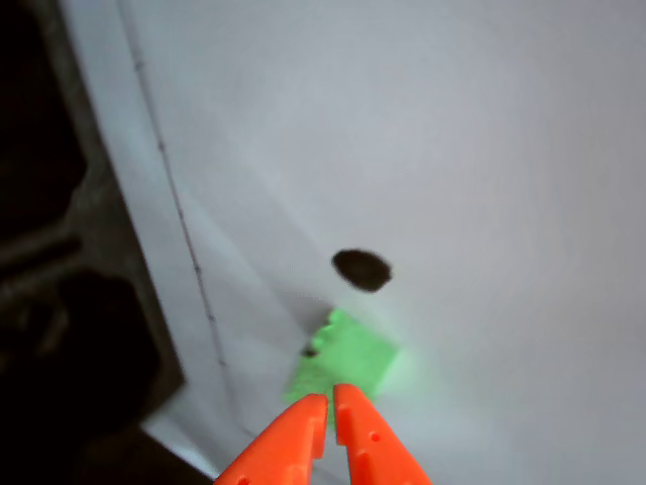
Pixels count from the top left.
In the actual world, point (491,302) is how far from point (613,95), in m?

0.071 meters

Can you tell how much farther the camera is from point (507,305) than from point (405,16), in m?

0.026 meters

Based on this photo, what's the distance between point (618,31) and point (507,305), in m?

0.083 meters

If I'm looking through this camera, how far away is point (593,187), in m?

0.096 meters

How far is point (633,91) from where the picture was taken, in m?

0.082 meters

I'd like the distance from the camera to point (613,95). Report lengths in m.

0.084 meters

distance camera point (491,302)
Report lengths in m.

0.126 meters

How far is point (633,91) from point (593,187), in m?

0.025 meters

